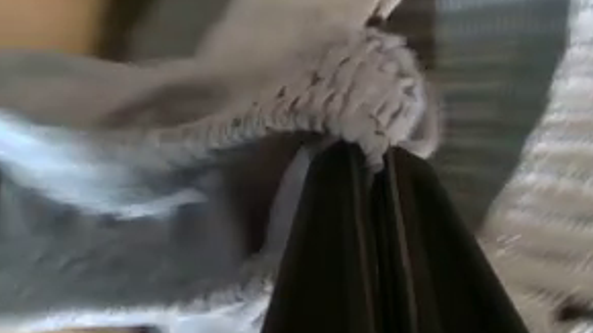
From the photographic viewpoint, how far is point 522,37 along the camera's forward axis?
597 millimetres

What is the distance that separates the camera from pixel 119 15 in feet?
2.145

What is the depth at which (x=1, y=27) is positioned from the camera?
23.12 inches

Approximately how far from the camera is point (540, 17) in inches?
23.31

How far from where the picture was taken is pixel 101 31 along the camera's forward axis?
2.117 feet
